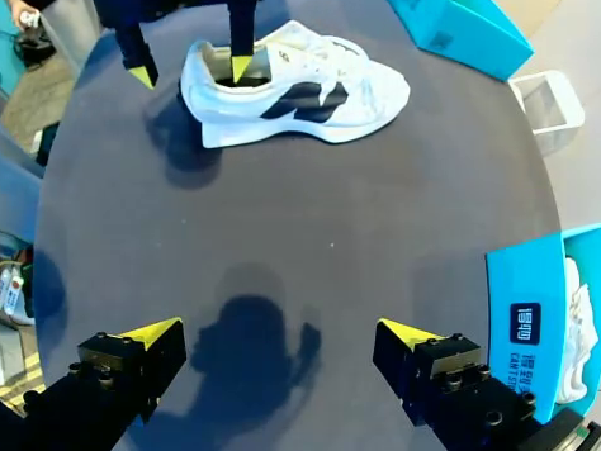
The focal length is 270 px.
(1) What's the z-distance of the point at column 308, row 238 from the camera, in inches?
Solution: Approximately 11.4 inches.
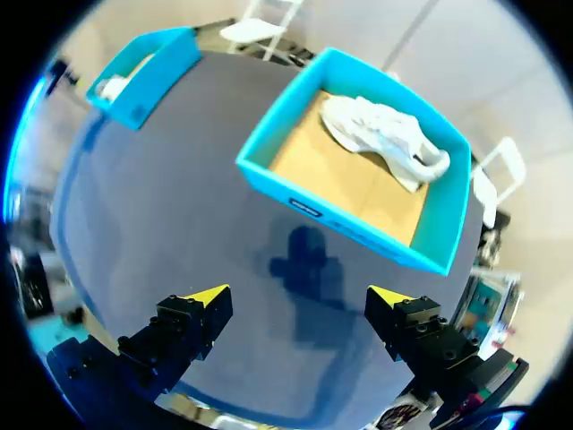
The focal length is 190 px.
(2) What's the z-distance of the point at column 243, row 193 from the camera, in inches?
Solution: Approximately 13.9 inches.
